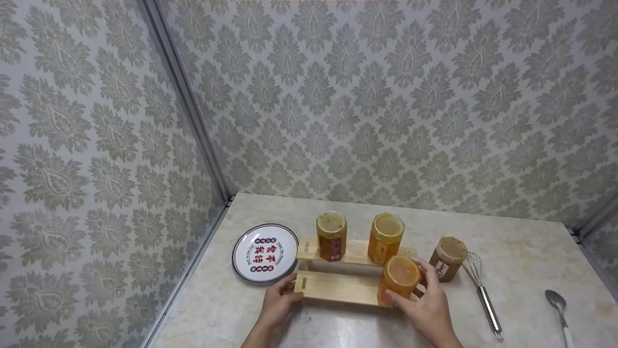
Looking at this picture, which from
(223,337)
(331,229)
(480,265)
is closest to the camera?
(331,229)

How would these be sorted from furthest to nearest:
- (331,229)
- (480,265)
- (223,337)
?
(480,265), (223,337), (331,229)

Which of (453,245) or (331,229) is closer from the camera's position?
(331,229)

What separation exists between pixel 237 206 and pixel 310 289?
43.1 centimetres

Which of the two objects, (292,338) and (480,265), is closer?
(292,338)

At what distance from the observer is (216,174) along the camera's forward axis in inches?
35.79

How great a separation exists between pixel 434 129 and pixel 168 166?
0.722 metres

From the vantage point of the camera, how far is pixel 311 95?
2.196 ft

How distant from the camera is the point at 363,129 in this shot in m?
0.707

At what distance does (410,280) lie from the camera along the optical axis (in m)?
0.493

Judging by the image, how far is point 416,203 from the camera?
33.93 inches

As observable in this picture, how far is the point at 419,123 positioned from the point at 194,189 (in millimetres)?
701

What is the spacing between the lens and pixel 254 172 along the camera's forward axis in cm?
89.5

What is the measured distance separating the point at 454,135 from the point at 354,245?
392mm

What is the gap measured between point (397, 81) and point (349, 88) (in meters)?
0.114

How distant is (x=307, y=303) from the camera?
2.153 feet

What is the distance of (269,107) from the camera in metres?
0.716

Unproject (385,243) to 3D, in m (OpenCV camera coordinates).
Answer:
(0.153, 0.149, 0.545)

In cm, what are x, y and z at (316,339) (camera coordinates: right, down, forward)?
(0.7, 38.6, 59.6)

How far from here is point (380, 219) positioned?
1.837 ft

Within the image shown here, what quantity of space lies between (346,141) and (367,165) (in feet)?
0.359

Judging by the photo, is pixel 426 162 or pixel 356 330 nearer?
pixel 356 330

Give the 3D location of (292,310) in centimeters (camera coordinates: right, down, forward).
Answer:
(-5.4, 34.2, 64.1)
